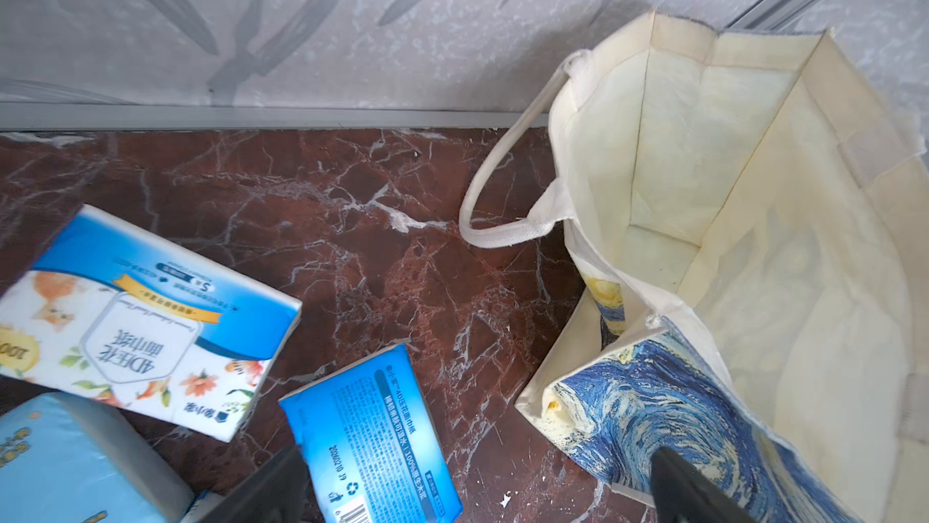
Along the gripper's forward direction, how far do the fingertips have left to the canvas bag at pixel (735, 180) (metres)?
0.331 m

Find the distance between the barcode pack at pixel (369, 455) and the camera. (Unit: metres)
0.241 m

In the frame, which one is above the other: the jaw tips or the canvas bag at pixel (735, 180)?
The canvas bag at pixel (735, 180)

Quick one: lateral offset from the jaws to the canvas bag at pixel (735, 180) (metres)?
Right by 0.292 m

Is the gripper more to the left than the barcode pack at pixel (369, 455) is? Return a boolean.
False

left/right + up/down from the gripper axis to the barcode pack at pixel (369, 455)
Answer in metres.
Left by 0.078 m, down by 0.128 m

